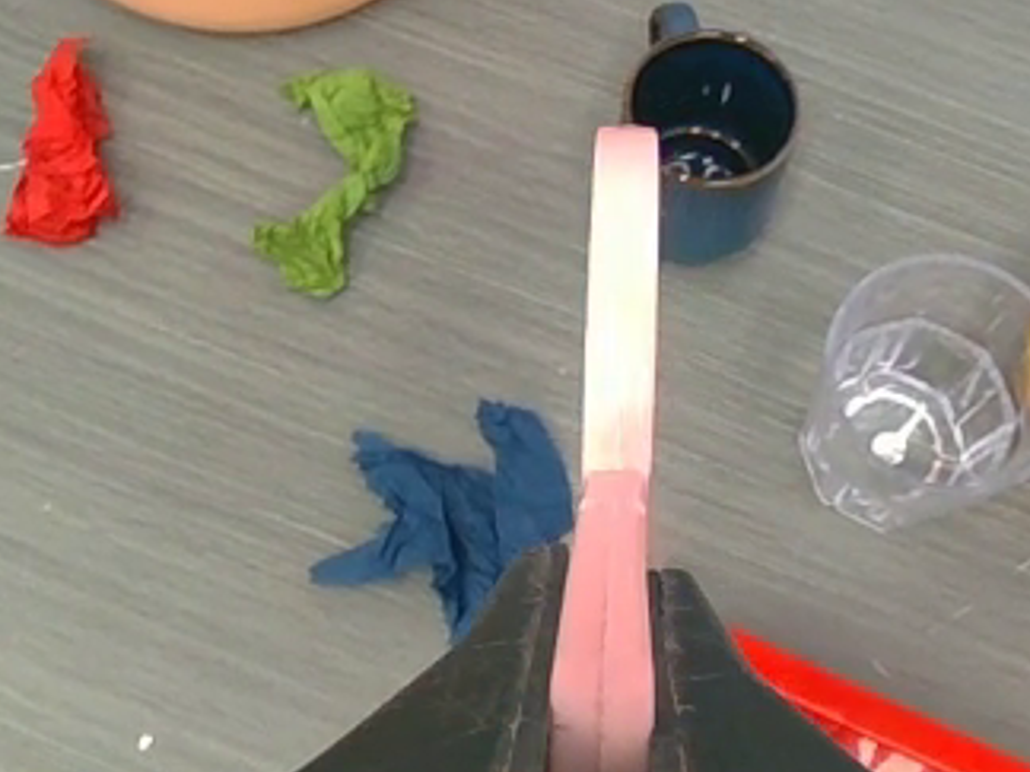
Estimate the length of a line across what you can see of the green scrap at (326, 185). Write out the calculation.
Physical size ≈ 9.4 cm
Endpoints: (299, 289), (358, 68)
Apparent size = √((358 - 299)² + (289 - 68)²) = 229 px
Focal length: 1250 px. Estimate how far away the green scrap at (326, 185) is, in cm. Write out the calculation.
Distance from the camera = focal length · physical size / apparent size = 1250 · 9.4 / 229 = 51.3 cm
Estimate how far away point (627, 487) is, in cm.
14.6
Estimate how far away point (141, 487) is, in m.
0.463
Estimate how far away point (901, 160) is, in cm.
52.4
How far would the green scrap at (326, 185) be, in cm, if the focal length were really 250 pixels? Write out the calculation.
Distance from the camera = focal length · physical size / apparent size = 250 · 9.4 / 229 = 10.3 cm
